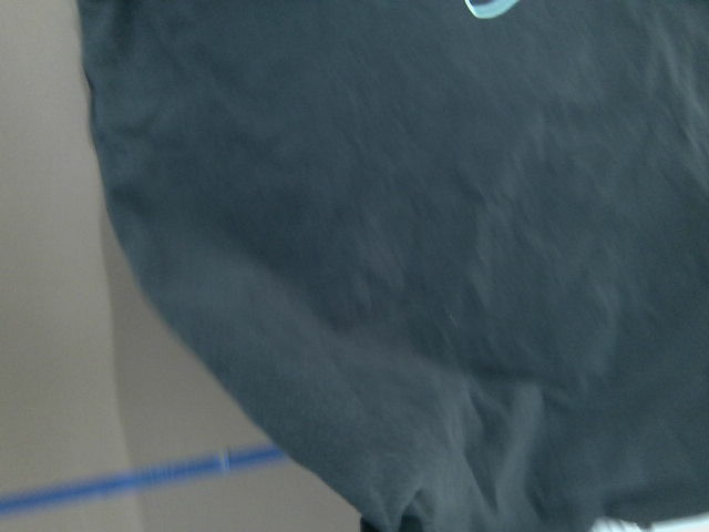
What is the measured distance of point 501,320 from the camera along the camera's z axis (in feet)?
1.052

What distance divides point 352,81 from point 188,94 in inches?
3.95

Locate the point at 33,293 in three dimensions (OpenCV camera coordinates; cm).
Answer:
(-18.3, 1.4, 29.2)

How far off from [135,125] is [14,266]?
106 millimetres

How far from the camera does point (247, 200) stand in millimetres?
304

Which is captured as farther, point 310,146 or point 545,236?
point 545,236

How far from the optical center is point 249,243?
30.1 cm

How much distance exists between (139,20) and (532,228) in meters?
0.279

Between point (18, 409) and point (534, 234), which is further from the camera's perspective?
point (534, 234)

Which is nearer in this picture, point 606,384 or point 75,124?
point 75,124

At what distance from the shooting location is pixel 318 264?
30.3cm

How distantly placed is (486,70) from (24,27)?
28.6 centimetres

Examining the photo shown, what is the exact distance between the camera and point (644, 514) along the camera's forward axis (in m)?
0.306

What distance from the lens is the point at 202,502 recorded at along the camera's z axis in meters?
0.295

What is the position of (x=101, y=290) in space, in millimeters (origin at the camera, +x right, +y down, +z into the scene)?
(-146, 13, 297)

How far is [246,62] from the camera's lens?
0.315m

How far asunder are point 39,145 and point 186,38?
0.354ft

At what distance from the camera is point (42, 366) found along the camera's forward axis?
290 millimetres

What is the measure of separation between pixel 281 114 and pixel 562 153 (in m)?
0.188

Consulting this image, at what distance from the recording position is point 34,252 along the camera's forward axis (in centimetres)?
29.4

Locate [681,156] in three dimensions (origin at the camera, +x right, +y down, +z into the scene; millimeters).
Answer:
(228, -78, 359)
